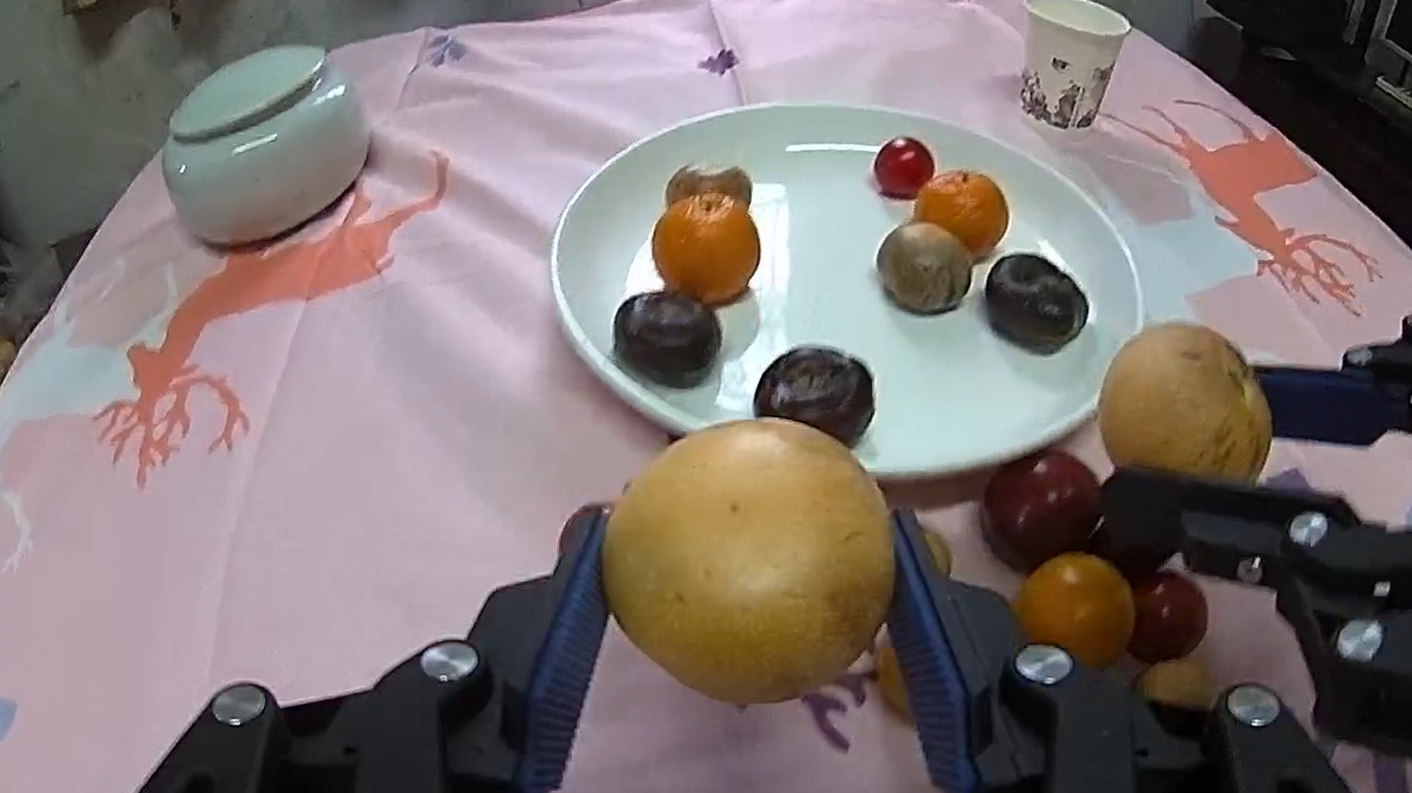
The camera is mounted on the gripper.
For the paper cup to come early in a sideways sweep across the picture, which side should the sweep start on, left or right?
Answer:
Right.
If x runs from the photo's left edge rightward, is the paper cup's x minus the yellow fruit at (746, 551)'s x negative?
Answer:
No.
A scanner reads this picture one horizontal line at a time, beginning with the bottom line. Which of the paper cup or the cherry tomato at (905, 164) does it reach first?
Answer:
The cherry tomato.
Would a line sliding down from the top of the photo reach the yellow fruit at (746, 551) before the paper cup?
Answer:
No.
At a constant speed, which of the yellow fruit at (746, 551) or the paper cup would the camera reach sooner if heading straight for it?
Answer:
The yellow fruit.
